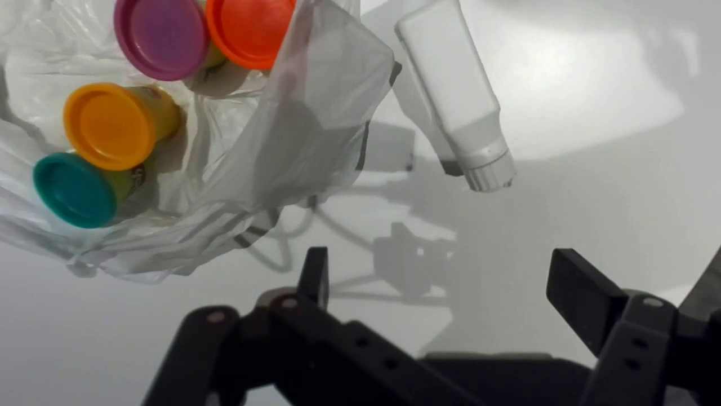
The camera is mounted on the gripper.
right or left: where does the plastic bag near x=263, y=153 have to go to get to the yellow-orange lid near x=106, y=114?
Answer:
left
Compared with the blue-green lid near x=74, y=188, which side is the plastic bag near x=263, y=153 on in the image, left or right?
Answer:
right
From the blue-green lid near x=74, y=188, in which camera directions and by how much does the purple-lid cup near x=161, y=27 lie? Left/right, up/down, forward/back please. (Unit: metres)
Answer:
right by 0.071 m, up by 0.084 m and back by 0.035 m
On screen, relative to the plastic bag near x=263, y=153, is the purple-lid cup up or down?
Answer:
up
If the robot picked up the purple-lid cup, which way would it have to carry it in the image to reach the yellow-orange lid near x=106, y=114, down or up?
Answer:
down
